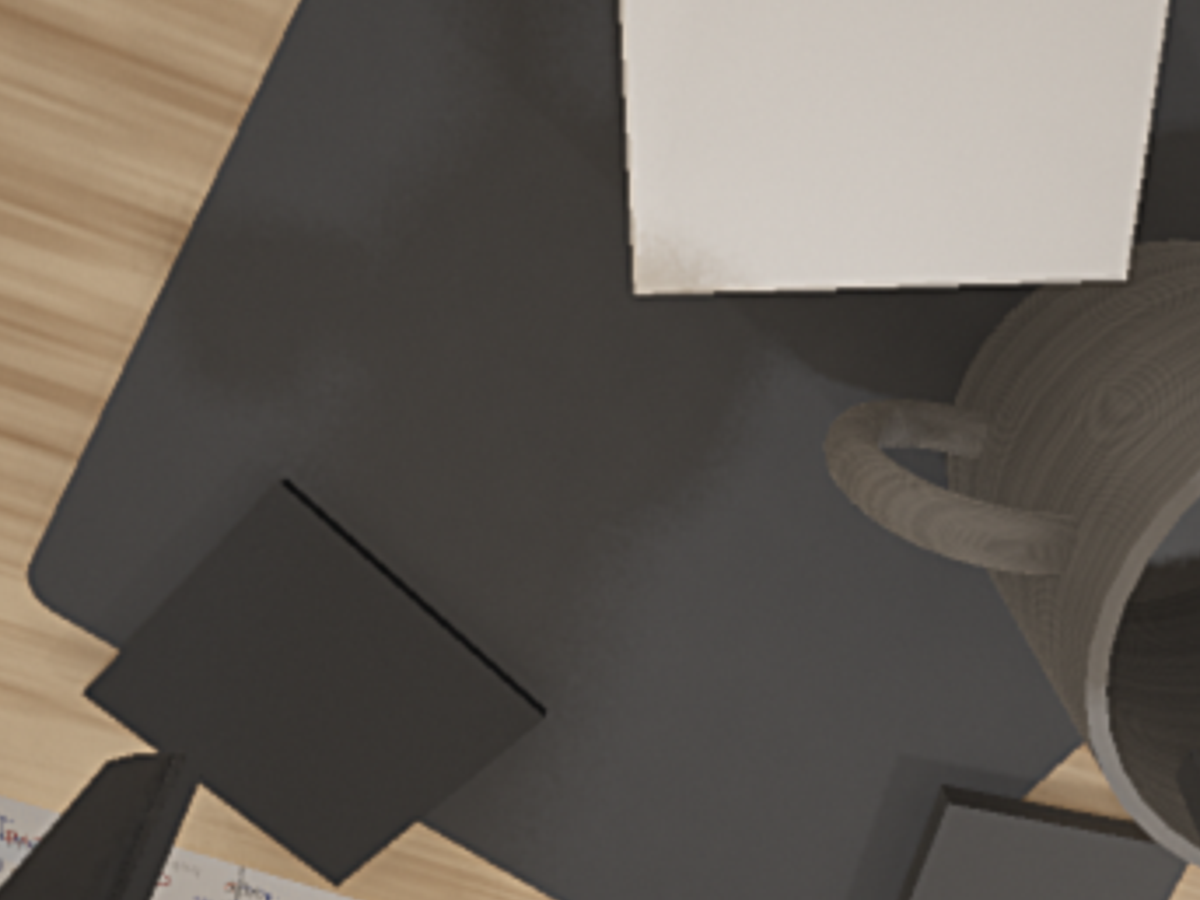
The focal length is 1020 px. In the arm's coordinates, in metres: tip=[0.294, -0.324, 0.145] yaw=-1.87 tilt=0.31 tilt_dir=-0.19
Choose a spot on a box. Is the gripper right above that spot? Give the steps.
Box: pixel (886, 117)
Spot straight below the gripper: (704, 379)
Error right in the picture ≈ 0.027 m
Error up in the picture ≈ 0.058 m
Picture right, in the arm's axes = (cos(yaw), sin(yaw)) = (cos(-1.87), sin(-1.87)) = (-0.295, -0.956)
Picture up, in the arm's axes = (-sin(yaw), cos(yaw)) = (0.956, -0.295)
Move = error right * picture right + error up * picture up = 0.027 * (-0.295, -0.956) + 0.058 * (0.956, -0.295) = (0.047, -0.043) m
Target = tip + move = (0.294, -0.324) + (0.047, -0.043) = (0.341, -0.367) m
Length of the move = sqrt(0.047^2 + (-0.043)^2) = 0.064 m
Lined up (within 0.02 m)? 0.064 >= 0.02, so no
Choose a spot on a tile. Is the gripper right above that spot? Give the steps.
Tile: pixel (313, 688)
Spot straight below the gripper: (704, 379)
Error right in the picture ≈ -0.108 m
Error up in the picture ≈ -0.086 m
Picture right, in the arm's axes = (cos(yaw), sin(yaw)) = (cos(-1.87), sin(-1.87)) = (-0.295, -0.956)
Picture up, in the arm's axes = (-sin(yaw), cos(yaw)) = (0.956, -0.295)
Move = error right * picture right + error up * picture up = -0.108 * (-0.295, -0.956) + (-0.086) * (0.956, -0.295) = (-0.050, 0.129) m
Target = tip + move = (0.294, -0.324) + (-0.050, 0.129) = (0.244, -0.195) m
Length of the move = sqrt((-0.050)^2 + 0.129^2) = 0.138 m
Lined up (within 0.02 m)? 0.138 >= 0.02, so no
